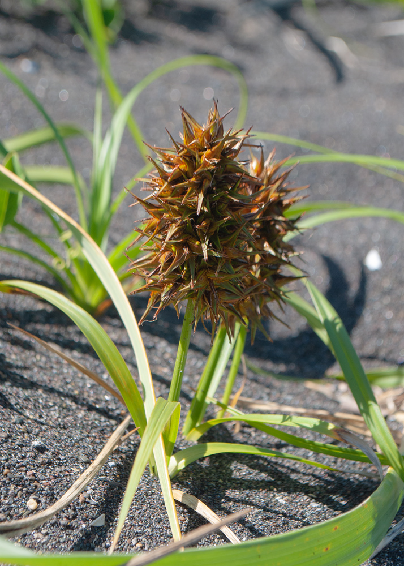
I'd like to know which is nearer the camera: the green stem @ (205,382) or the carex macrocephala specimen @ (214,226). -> The carex macrocephala specimen.
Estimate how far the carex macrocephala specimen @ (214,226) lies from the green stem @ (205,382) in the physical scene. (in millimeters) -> Approximately 55 mm.
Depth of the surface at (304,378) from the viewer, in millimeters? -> Approximately 235 mm.
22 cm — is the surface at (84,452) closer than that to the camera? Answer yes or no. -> Yes.
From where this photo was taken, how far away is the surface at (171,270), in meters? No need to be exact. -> Approximately 0.13 m.
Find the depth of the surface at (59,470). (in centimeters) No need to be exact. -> Approximately 15 cm.
